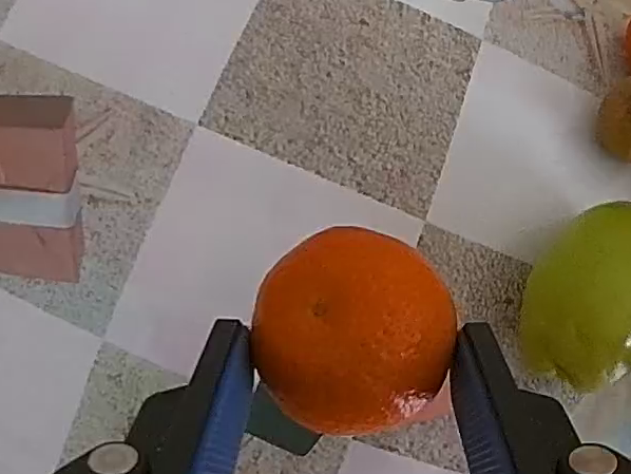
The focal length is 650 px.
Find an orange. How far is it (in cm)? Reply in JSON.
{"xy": [356, 327], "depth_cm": 10.7}
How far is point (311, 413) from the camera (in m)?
0.11
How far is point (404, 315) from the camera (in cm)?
10.9
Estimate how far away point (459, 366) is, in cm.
11.0
